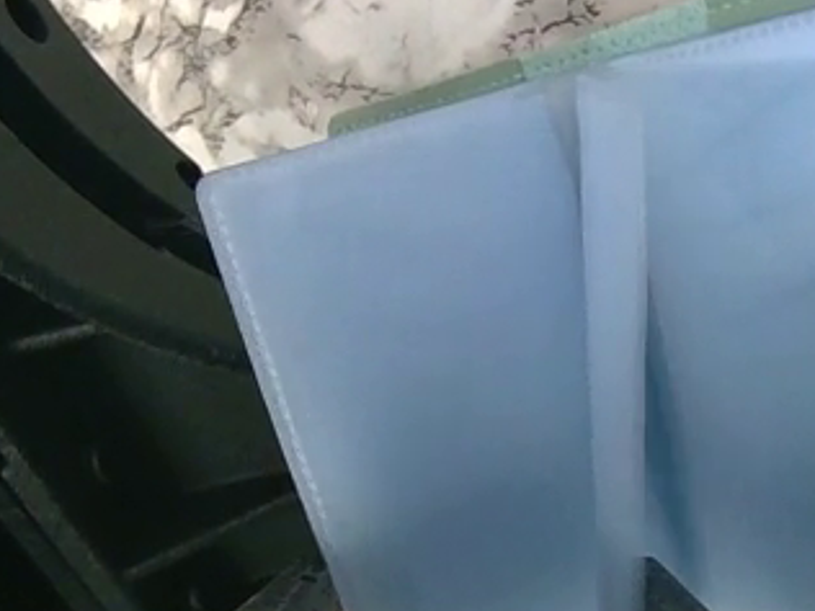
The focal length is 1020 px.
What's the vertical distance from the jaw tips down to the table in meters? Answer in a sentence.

I'd estimate 0.047 m.

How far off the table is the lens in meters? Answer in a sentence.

It's 0.118 m up.

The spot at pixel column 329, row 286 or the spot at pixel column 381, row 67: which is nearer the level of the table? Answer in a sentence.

The spot at pixel column 381, row 67 is lower.

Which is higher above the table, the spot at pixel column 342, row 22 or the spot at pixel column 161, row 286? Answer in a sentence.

It's the spot at pixel column 161, row 286.

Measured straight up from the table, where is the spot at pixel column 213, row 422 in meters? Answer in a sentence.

Its height is 0.068 m.

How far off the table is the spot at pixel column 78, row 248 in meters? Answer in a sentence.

It's 0.080 m up.

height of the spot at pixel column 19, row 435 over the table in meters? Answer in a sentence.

Its height is 0.093 m.

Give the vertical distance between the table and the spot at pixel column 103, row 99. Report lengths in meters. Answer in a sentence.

Its height is 0.062 m.

